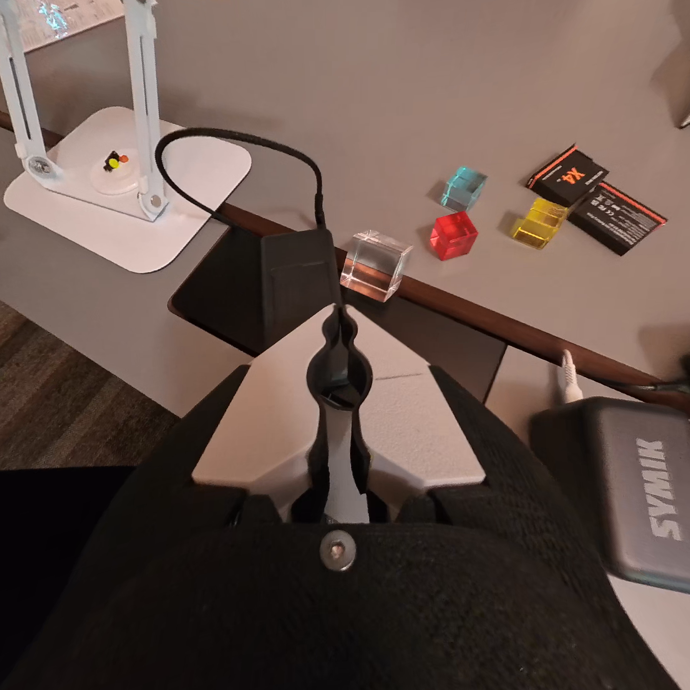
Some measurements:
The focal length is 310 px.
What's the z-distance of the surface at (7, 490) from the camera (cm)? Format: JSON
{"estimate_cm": 26.0}

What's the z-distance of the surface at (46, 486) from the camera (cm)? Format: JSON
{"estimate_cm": 28.6}

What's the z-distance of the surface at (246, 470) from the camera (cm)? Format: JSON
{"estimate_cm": 6.7}

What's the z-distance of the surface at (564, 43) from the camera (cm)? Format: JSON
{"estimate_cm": 34.3}

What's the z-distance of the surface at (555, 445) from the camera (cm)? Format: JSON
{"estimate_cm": 17.3}

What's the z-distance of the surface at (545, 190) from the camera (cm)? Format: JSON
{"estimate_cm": 26.3}

